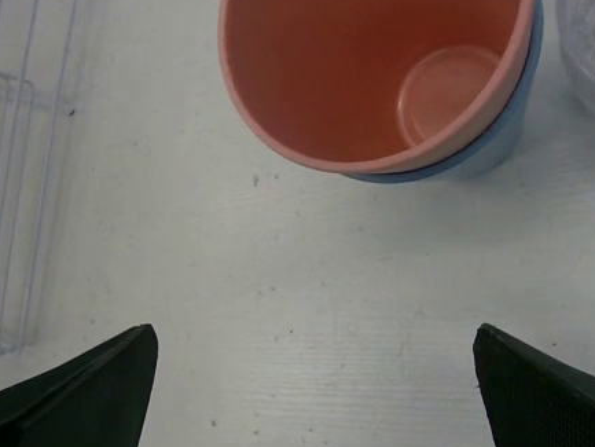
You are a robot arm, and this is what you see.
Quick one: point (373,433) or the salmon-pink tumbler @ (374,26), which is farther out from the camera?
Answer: Point (373,433).
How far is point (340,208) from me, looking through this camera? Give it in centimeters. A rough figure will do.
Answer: Around 31 centimeters.
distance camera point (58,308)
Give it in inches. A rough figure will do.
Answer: Around 16 inches.
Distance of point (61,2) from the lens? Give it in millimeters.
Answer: Around 417 millimeters.
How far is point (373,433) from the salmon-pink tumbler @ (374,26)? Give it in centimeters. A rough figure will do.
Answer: Around 22 centimeters.
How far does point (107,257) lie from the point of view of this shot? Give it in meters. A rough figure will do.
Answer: Around 0.39 meters.
